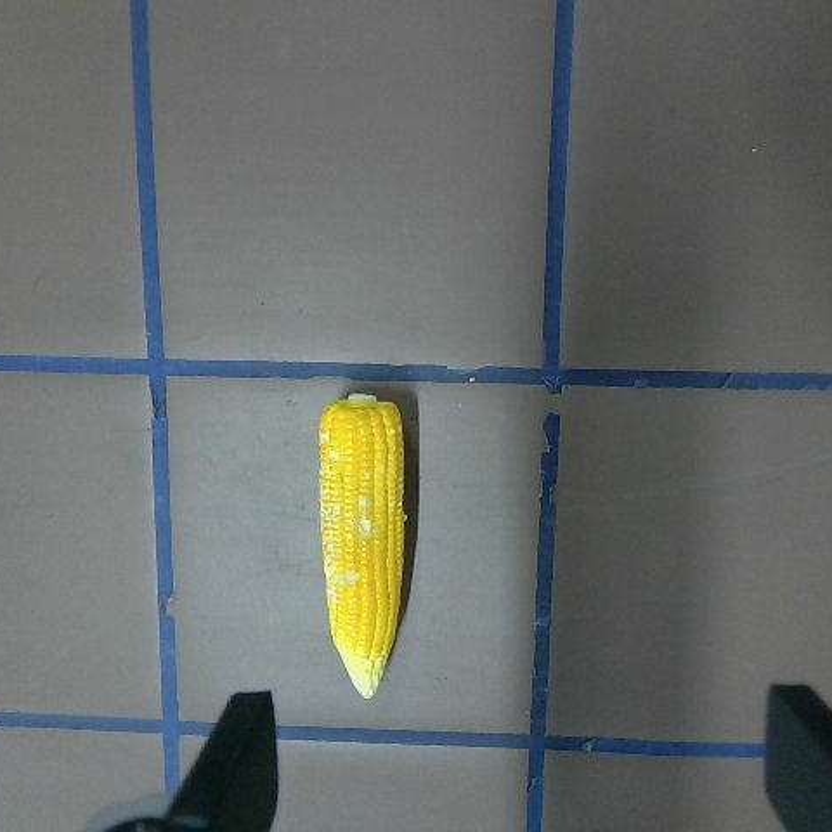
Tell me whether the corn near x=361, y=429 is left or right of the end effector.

Left.

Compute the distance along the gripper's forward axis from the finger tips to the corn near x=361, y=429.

28.2 cm.

